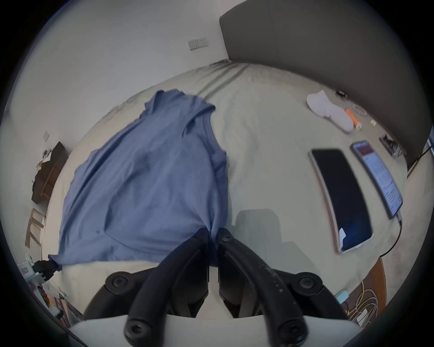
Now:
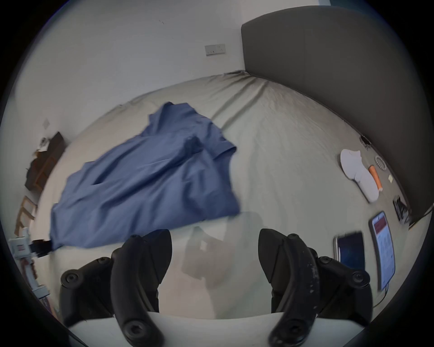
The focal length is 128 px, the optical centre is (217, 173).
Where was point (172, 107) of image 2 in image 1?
[163, 94]
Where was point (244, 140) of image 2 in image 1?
[221, 102]
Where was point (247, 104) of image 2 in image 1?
[226, 81]
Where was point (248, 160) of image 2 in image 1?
[224, 112]
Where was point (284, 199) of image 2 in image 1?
[254, 129]
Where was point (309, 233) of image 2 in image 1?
[280, 148]
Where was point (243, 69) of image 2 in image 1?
[226, 58]
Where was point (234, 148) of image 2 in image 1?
[213, 107]
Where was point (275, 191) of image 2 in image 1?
[246, 125]
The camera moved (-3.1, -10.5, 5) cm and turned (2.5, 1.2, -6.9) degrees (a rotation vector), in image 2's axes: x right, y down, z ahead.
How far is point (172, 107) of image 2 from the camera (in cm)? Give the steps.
Same point in image 1: (163, 94)
Lens distortion: too large to triangulate
Estimated depth ≈ 40.4 cm
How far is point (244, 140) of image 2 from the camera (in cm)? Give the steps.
Same point in image 1: (221, 102)
Lens distortion: too large to triangulate
Estimated depth ≈ 28.1 cm
